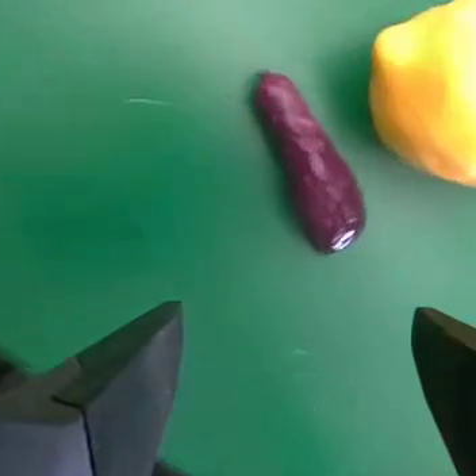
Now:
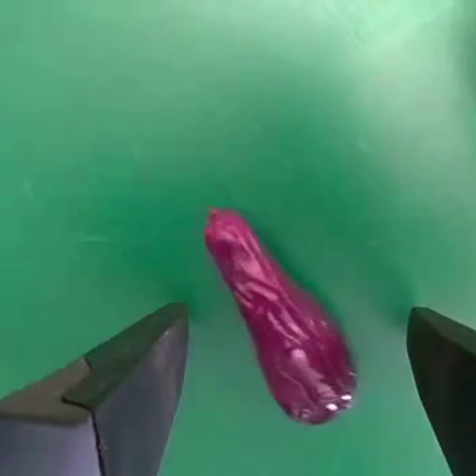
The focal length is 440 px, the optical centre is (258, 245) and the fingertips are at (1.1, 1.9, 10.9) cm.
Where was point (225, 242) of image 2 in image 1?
[275, 94]
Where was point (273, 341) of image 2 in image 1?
[312, 168]
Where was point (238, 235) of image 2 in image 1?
[286, 90]
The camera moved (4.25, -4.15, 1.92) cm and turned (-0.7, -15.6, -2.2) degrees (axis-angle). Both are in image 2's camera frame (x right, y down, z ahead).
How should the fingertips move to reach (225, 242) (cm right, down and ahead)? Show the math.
In image 1: (275, 94)
Lens distortion: small
With the camera's turn undone = (275, 94) rotated by (0.7, 15.6, 2.2) degrees = (406, 83)
Disparity in x = 406 - 225 = 181 px
Pixels from centre = 406 - 258 = 148 px
Depth = (focal length * move right - pixels from centre * move ahead) / disparity = (440 * 4.25 - 148 * 1.92) / 181 = (1870 - 284.16) / 181 = 1585.84 / 181 = 8.8 cm
Right of the camera = (x - centre x) * depth / focal length = (225 - 258) * 8.8 / 440 = -0.7 cm
Down from the camera = (y - centre y) * depth / focal length = (242 - 245) * 8.8 / 440 = -0.1 cm
From the fingertips = (right, down, depth) - fingertips = (-0.7, -0.1, 8.8) - (1.1, 1.9, 10.9) = (-1.8, -2.0, -2.1) cm
Would the fingertips close on that exact spot? no
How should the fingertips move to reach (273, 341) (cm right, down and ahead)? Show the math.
In image 1: (312, 168)
Lens distortion: small
With the camera's turn undone = (312, 168) rotated by (0.7, 15.6, 2.2) degrees = (445, 161)
Disparity in y = 161 - 341 = -180 px
Pixels from centre = 161 - 245 = -84 px
Depth = (focal length * move down - pixels from centre * move ahead) / disparity = (440 * (-4.15) - (-84) * 1.92) / (-180) = (-1826 - (-161.28)) / (-180) = -1664.72 / (-180) = 9.2 cm
Right of the camera = (x - centre x) * depth / focal length = (273 - 258) * 9.2 / 440 = 0.3 cm
Down from the camera = (y - centre y) * depth / focal length = (341 - 245) * 9.2 / 440 = 2.0 cm
From the fingertips = (right, down, depth) - fingertips = (0.3, 2.0, 9.2) - (1.1, 1.9, 10.9) = (-0.8, 0.1, -1.7) cm
Would the fingertips close on that exact spot? yes
